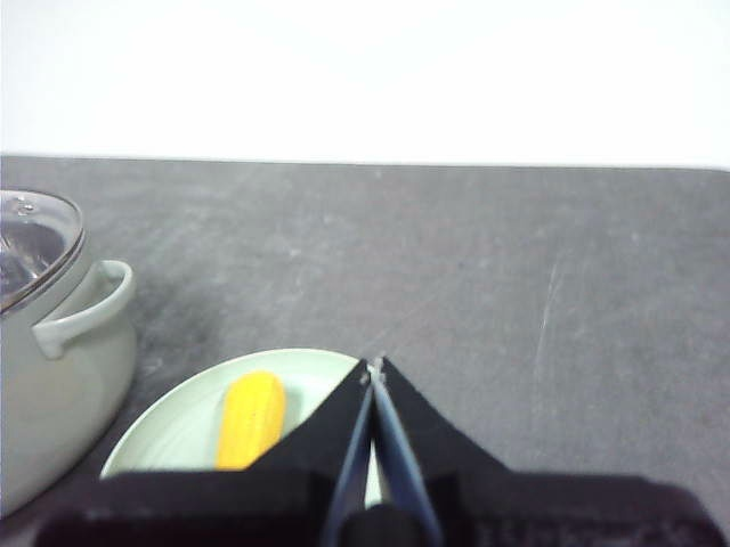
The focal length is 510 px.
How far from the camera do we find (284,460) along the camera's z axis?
81 millimetres

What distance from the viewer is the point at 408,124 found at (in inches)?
30.38

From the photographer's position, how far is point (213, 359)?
44.1 cm

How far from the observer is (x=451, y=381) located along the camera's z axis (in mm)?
404

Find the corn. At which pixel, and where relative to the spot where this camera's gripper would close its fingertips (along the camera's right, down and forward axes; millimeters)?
(251,418), offset (-78, 68, 197)

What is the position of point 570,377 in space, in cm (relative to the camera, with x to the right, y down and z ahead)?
(15.2, 8.2, 39.9)

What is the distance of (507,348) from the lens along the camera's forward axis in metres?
0.432

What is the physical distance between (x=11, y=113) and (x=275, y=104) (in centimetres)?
48.9

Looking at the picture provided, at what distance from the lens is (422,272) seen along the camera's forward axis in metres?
0.537

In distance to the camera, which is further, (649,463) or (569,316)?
(569,316)

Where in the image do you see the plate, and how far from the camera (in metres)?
[172,427], 0.366 metres

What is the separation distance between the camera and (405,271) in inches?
21.30

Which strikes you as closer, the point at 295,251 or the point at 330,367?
the point at 330,367

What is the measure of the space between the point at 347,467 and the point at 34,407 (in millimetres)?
287

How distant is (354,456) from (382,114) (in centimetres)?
72.9

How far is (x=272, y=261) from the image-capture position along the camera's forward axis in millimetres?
572

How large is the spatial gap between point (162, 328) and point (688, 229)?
568mm

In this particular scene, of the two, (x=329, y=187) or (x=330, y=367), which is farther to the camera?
(x=329, y=187)

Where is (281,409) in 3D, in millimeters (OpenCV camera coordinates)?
(-64, 96, 357)
